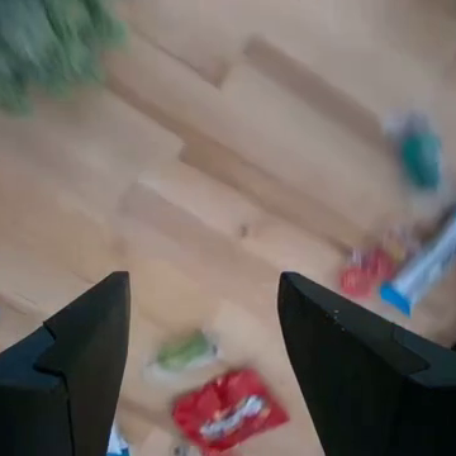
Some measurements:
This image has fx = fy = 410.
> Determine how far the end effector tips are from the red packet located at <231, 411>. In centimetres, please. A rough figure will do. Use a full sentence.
The red packet located at <231, 411> sits 27 cm from the gripper's fingertips.
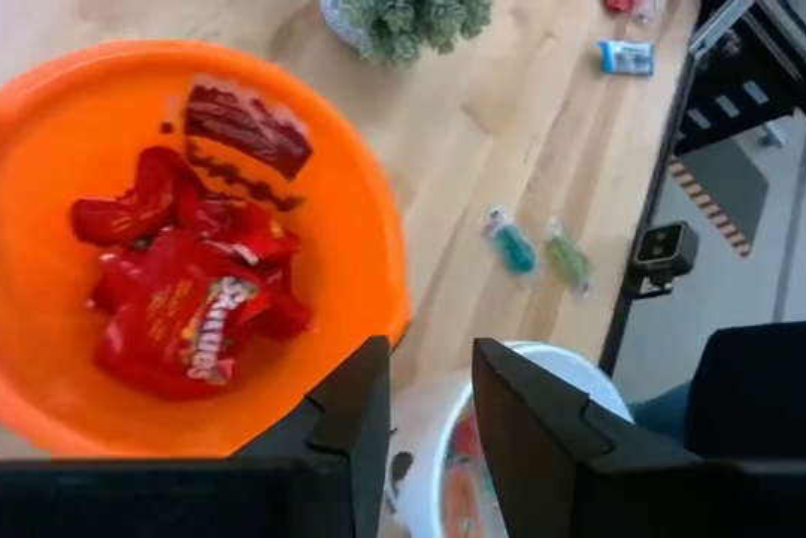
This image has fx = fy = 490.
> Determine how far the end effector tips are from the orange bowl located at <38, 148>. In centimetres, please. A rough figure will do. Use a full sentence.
The orange bowl located at <38, 148> sits 17 cm from the gripper's fingertips.
